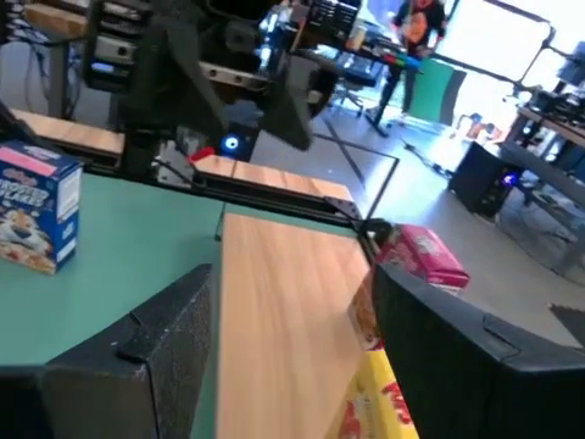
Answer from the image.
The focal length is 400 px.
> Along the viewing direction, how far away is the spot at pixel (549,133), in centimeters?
About 338.1 centimeters.
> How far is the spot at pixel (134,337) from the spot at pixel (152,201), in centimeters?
About 53.5 centimeters.
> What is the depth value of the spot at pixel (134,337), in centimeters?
About 6.4 centimeters.
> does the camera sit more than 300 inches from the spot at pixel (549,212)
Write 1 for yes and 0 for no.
0
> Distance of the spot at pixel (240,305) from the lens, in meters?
About 0.398 meters.
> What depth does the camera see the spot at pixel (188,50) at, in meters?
About 0.228 meters.
